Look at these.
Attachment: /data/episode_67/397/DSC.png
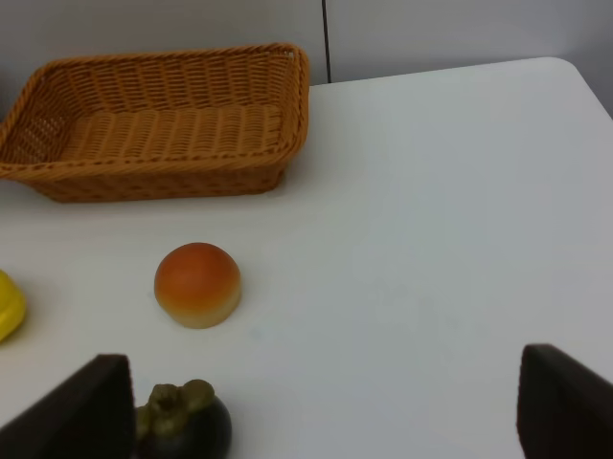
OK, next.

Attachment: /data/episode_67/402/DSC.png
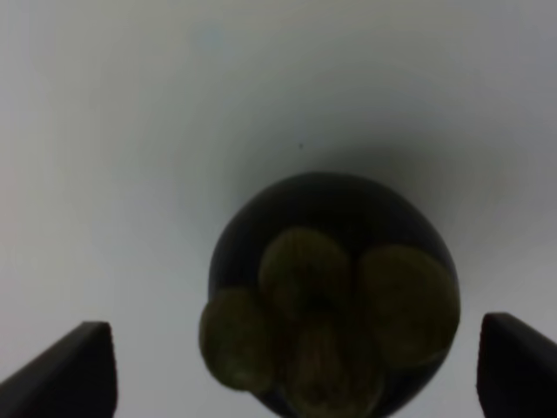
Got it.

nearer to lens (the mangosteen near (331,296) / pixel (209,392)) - the mangosteen near (331,296)
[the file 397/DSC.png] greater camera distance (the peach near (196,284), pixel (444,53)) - pixel (444,53)
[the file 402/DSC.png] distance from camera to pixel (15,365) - 21 centimetres
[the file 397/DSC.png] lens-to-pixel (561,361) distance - 11 centimetres
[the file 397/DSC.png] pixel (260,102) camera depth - 67 centimetres
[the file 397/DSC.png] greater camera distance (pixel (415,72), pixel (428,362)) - pixel (415,72)
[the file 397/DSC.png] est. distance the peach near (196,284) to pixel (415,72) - 44 centimetres
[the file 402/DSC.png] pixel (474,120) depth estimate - 16 centimetres
